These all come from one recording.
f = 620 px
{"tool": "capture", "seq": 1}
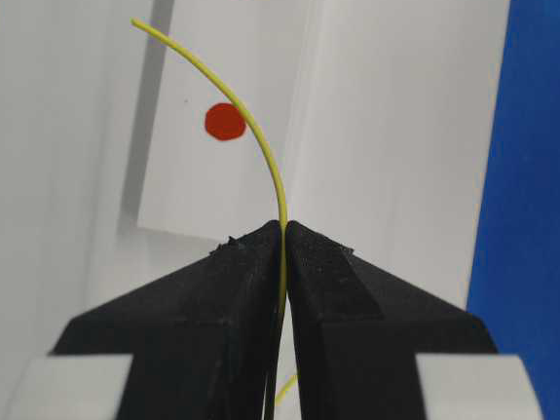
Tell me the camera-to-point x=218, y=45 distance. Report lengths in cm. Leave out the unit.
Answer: 25.2
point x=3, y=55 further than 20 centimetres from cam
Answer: yes
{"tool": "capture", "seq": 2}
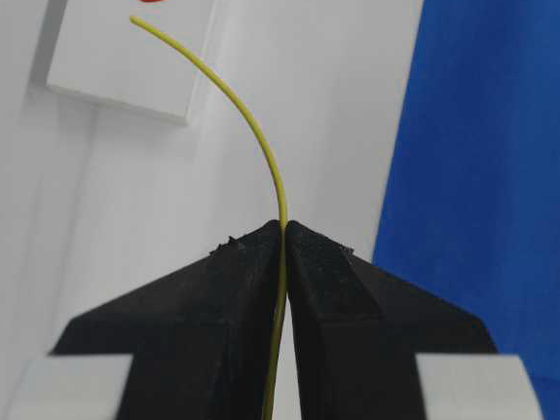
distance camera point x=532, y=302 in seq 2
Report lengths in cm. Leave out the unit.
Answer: 27.9
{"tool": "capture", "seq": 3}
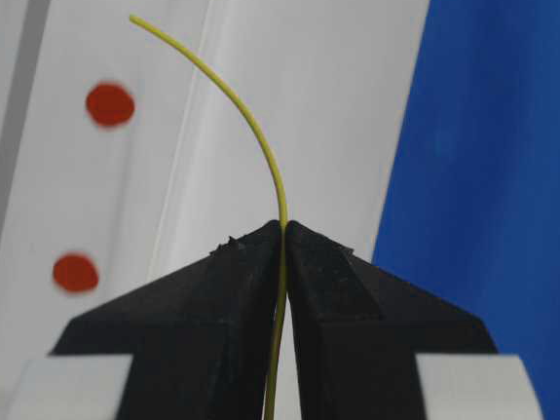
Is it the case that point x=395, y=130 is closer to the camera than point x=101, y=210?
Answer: no
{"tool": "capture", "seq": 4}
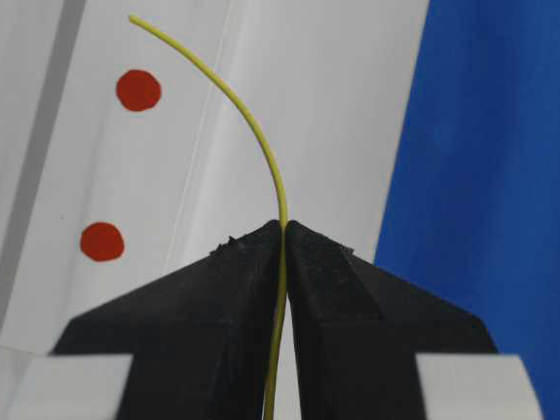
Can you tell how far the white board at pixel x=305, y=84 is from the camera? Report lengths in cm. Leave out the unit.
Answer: 27.5
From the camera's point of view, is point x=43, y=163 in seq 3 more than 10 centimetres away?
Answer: yes
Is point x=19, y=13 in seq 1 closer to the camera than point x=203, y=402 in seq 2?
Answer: no
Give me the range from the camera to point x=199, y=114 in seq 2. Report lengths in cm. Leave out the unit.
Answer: 26.3
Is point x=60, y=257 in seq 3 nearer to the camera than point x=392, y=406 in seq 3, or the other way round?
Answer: point x=392, y=406 in seq 3
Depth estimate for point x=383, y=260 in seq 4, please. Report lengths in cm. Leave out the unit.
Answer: 28.0
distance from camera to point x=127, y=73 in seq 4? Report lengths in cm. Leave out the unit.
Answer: 24.0
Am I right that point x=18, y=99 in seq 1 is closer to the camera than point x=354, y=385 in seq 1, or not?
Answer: no
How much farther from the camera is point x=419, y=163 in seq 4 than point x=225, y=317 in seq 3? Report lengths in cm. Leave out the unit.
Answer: 20.5
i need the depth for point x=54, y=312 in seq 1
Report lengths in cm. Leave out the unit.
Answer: 26.8
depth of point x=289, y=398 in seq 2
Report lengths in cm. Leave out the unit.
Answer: 26.0
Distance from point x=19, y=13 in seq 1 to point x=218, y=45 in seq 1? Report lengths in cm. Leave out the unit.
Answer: 9.3
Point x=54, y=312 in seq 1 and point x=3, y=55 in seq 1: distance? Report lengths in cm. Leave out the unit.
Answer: 11.5
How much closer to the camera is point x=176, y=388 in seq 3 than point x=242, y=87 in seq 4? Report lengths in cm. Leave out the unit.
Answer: 20.5
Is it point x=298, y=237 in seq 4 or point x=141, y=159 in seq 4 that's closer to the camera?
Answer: point x=298, y=237 in seq 4
